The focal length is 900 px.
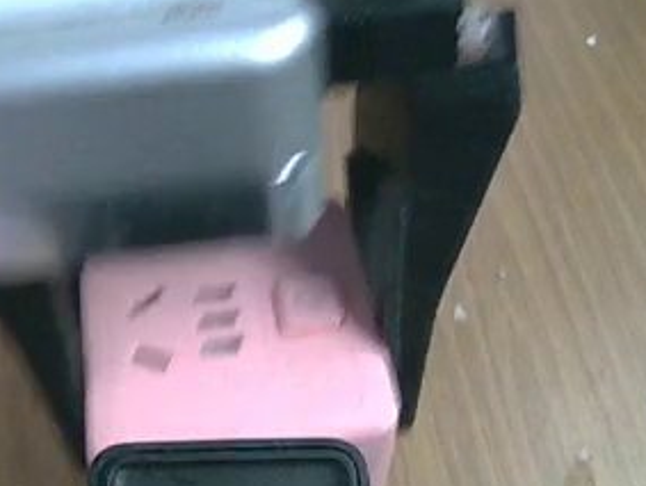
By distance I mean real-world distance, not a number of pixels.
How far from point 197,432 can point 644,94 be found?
0.775ft

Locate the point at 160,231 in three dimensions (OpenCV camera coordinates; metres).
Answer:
(-0.019, -0.001, 0.102)

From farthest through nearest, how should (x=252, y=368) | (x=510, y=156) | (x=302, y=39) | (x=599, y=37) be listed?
1. (x=599, y=37)
2. (x=510, y=156)
3. (x=252, y=368)
4. (x=302, y=39)

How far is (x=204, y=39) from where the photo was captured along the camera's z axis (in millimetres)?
83

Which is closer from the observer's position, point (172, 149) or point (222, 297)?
point (172, 149)

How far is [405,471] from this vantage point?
0.253 meters

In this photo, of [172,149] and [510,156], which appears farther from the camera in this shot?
[510,156]

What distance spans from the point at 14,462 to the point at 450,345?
134 millimetres

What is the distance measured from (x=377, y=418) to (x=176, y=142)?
0.302 ft

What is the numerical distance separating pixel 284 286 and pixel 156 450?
10.5 centimetres

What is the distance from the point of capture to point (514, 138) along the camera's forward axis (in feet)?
1.056

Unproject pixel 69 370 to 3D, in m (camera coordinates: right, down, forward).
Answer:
(-0.049, 0.024, 0.167)

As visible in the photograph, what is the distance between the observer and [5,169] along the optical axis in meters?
0.090

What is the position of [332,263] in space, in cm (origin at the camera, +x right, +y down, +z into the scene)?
(0.2, 0.4, 18.6)

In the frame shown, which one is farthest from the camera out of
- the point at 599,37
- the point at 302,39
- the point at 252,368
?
the point at 599,37

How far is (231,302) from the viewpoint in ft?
0.593

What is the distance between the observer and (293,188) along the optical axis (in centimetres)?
9.6

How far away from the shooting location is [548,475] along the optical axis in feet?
0.833

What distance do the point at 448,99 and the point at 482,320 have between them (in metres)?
0.141

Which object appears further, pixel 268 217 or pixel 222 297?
pixel 222 297

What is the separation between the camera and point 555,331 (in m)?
0.280

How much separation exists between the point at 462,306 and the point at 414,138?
13.7 centimetres

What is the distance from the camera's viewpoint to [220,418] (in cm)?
16.6
